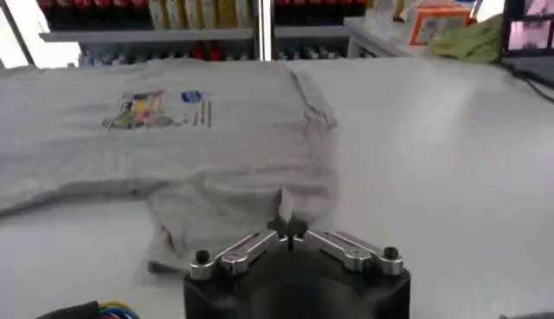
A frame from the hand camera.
Query: Straight-line distance, the point at (502, 106) to the point at (464, 167)? Report lengths in millimeters.
Result: The estimated distance from the point at (464, 167) to the point at (502, 106) is 289 mm.
Query: Depth reading at the point at (434, 258)? Report lengths in millimeters.
Result: The point at (434, 258) appears at a camera distance of 252 mm.
Query: Which sits further from the lens, the point at (398, 139) or the point at (110, 286)?
Result: Of the pair the point at (110, 286) and the point at (398, 139), the one farther out is the point at (398, 139).
Query: I'm trying to tell which is farther from the camera, the point at (464, 167) or the point at (502, 106).
Result: As for the point at (464, 167) and the point at (502, 106), the farther away is the point at (502, 106).
Query: Quick one: the point at (469, 154) or the point at (164, 254), which is farther out from the camera?
Result: Out of the point at (164, 254) and the point at (469, 154), the one further from the camera is the point at (469, 154).
